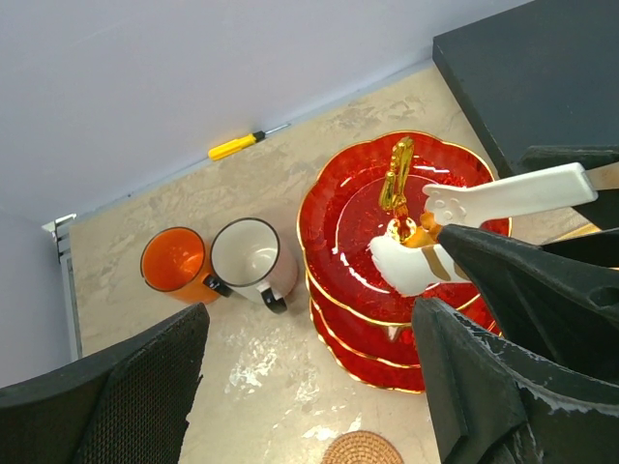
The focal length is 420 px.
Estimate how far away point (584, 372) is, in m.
0.144
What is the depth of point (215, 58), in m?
0.568
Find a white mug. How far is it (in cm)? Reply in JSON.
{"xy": [251, 258], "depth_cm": 55.8}
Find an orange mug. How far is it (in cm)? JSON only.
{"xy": [174, 268], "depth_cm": 56.7}
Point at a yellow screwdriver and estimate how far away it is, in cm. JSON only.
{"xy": [237, 144], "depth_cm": 68.2}
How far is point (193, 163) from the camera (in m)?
0.697
